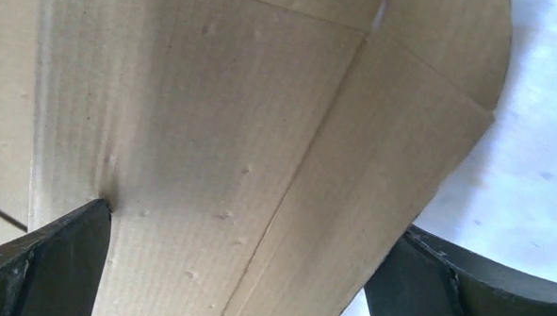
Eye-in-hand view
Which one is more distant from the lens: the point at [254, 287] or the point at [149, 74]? point at [254, 287]
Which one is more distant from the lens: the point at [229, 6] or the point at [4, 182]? point at [4, 182]
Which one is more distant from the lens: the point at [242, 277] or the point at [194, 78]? point at [242, 277]
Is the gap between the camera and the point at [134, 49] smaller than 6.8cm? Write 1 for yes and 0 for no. 0
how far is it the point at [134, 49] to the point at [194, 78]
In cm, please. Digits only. 2.0
